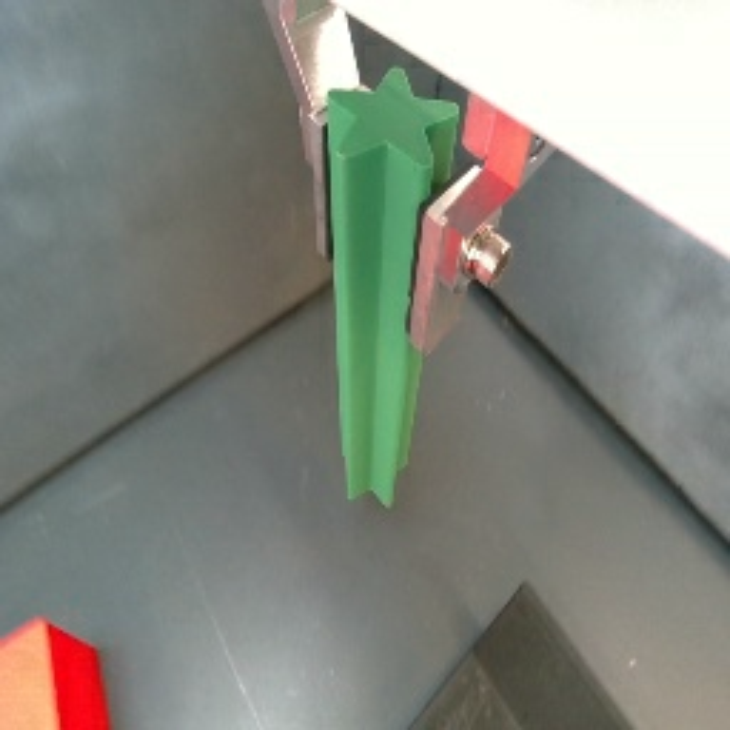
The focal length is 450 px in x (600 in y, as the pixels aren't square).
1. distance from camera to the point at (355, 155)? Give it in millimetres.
Around 113 mm.
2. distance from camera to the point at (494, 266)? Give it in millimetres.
Around 108 mm.
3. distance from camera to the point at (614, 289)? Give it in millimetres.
Around 290 mm.
